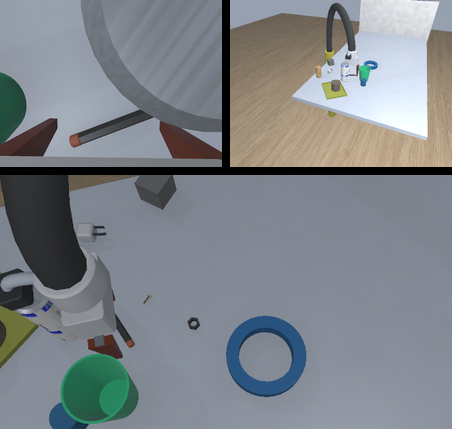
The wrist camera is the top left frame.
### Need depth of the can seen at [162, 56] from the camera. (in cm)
3.4

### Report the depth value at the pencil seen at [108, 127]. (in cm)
16.5

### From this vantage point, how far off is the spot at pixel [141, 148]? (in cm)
17.8

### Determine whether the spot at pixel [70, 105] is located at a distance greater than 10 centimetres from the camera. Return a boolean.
True

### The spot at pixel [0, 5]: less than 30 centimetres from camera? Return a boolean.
True

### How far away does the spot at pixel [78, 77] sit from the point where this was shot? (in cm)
17.0

